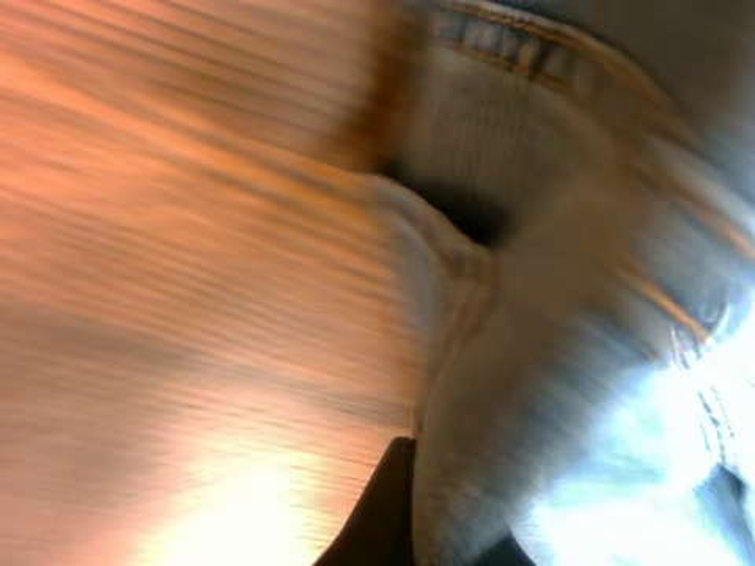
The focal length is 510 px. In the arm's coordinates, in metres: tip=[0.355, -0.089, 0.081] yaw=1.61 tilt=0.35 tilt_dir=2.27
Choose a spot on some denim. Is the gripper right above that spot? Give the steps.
Denim: pixel (642, 132)
Spot straight below the gripper: (353, 319)
Offset right in the image ≈ 0.111 m
Offset up in the image ≈ 0.066 m
Image right, in the arm's axes = (cos(yaw), sin(yaw)) = (cos(1.61), sin(1.61)) = (-0.039, 0.999)
Image up, in the arm's axes = (-sin(yaw), cos(yaw)) = (-0.999, -0.039)
Move = offset right × image right + offset up × image up = 0.111 × (-0.039, 0.999) + 0.066 × (-0.999, -0.039) = (-0.070, 0.108) m
New position = tip + move = (0.355, -0.089) + (-0.070, 0.108) = (0.285, 0.019) m
Length of the move = √((-0.070)² + 0.108²) = 0.129 m
Lined up (within 0.02 m)? 0.129 ≥ 0.02, so no
